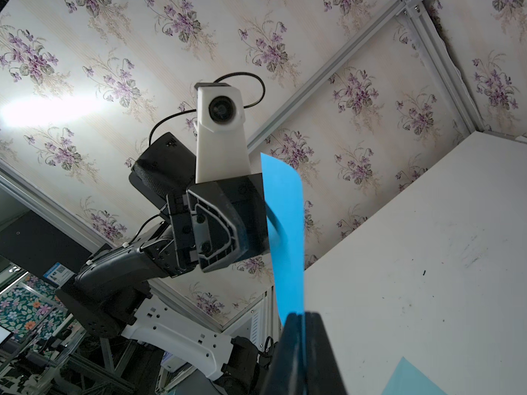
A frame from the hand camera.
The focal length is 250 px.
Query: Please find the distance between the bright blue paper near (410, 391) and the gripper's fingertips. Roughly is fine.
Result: 17 inches
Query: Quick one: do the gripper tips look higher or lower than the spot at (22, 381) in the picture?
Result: higher
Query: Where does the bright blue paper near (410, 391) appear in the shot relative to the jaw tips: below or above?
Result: below
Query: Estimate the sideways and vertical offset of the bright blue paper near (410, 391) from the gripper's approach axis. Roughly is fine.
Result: 7 inches to the right and 14 inches down
